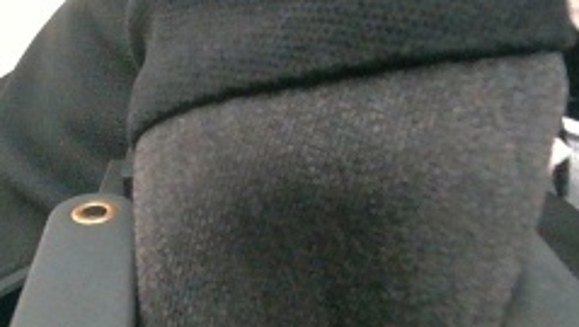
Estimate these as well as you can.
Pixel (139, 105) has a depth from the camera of 6.5 cm.
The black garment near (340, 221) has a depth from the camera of 5.7 cm.
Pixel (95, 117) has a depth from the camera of 15.8 cm.
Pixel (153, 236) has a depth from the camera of 6.3 cm.
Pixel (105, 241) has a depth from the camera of 7.3 cm.
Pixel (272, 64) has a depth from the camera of 5.8 cm.
